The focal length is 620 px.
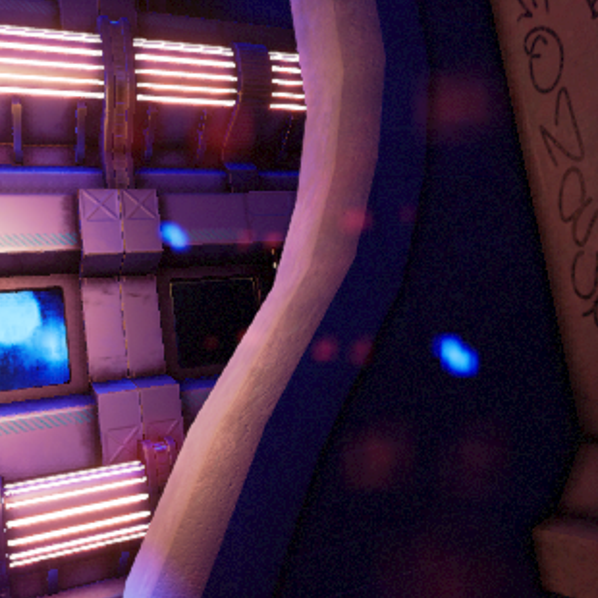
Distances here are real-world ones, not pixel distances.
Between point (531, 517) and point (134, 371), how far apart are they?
4.49 meters

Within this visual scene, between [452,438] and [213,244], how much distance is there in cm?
395

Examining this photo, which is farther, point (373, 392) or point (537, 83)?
point (537, 83)

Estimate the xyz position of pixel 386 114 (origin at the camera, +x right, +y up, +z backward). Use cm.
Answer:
(65, 138, -458)

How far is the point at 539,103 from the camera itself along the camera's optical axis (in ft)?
17.1

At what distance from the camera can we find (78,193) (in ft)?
22.1

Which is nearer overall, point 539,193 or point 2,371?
point 539,193

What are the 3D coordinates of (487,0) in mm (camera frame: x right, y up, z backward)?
(1720, 2733, -5607)

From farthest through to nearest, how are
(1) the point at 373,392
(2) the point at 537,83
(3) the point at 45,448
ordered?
(3) the point at 45,448 > (2) the point at 537,83 > (1) the point at 373,392

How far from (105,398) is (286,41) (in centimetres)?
528

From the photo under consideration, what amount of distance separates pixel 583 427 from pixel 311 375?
2.58m

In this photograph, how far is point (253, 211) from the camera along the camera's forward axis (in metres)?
7.71

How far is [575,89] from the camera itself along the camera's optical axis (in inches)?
192

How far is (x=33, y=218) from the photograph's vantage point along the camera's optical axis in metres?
6.63

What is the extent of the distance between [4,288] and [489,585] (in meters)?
5.67

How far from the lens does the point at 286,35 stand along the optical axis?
840 centimetres

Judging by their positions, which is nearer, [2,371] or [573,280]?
[573,280]

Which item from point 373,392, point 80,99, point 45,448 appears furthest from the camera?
point 80,99

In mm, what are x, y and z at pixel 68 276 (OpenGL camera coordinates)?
(-2691, 266, -7182)

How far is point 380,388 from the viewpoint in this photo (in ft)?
14.5

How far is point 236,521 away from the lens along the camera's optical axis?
358cm

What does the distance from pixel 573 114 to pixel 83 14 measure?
552 cm

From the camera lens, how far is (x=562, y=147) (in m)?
5.04
